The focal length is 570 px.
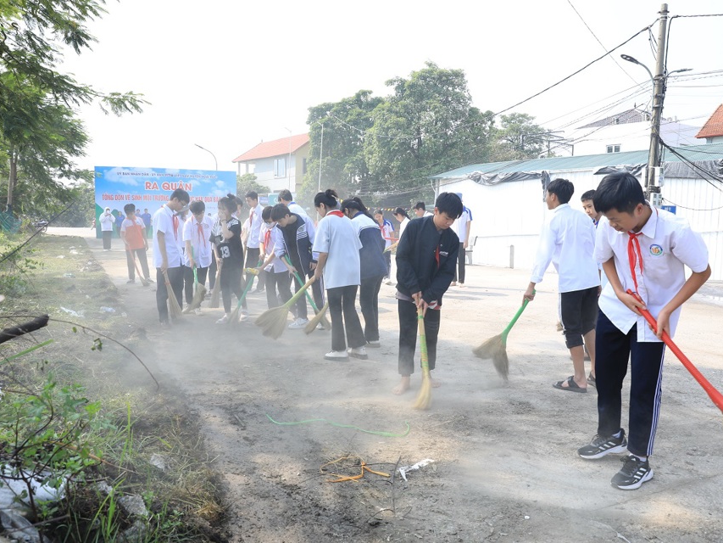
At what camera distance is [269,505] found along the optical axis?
3119mm

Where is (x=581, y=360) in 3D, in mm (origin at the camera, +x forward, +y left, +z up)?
(4975, -1929, -778)

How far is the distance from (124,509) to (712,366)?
19.3 ft

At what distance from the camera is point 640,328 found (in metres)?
3.29

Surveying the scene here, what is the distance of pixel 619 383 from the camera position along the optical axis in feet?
11.9

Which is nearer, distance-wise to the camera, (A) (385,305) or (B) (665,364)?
(B) (665,364)

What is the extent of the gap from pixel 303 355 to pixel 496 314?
3.96m

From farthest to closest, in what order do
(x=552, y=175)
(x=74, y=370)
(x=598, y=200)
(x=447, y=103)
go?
(x=447, y=103) > (x=552, y=175) > (x=74, y=370) > (x=598, y=200)

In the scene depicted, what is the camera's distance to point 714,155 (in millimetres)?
16112

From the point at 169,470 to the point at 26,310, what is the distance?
4.54 m

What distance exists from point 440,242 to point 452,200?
1.35 feet

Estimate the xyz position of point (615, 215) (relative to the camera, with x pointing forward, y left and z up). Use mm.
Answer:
(3196, -1437, 319)

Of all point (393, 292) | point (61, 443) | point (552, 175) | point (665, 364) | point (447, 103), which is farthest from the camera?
point (447, 103)

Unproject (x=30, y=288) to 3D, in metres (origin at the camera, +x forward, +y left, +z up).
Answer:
(8.98, 5.14, -0.27)

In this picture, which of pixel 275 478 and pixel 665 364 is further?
pixel 665 364

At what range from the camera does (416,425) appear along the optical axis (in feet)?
14.1

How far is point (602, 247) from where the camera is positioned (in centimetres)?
352

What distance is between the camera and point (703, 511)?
3.01m

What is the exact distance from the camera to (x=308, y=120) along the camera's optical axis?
40.7m

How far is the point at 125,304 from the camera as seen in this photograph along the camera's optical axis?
9879 millimetres

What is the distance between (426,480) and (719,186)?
15.9 meters

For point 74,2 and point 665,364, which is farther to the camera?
point 74,2

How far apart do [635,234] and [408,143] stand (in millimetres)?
29181
